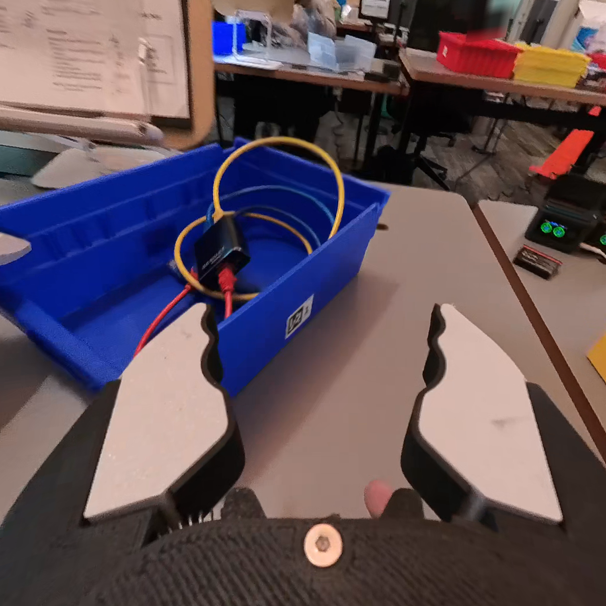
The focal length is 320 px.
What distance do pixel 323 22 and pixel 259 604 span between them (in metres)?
2.02

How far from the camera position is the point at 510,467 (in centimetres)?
6.1

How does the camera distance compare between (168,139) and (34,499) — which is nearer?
(34,499)

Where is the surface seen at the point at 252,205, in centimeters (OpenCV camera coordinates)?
(-6.3, -12.2, 42.3)

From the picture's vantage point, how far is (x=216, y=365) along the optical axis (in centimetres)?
10.3

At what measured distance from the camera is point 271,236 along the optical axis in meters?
0.43

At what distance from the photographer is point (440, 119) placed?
1.92 m

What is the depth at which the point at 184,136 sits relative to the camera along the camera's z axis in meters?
0.43

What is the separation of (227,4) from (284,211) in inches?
58.40

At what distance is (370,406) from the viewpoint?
10.37 inches

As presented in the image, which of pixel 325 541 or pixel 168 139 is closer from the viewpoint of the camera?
pixel 325 541

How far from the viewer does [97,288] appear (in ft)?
1.08

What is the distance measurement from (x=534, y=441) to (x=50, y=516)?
0.10m

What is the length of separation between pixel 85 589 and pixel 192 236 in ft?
1.24

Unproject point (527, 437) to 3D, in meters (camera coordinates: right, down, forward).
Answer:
(0.050, 0.030, 0.067)

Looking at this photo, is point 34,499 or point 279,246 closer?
point 34,499

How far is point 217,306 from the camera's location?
33.2cm

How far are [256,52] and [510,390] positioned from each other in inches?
81.27

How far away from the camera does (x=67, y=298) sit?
311 mm

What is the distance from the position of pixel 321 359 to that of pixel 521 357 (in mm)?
208

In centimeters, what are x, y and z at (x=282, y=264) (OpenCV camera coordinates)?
(-2.4, -4.5, 39.0)
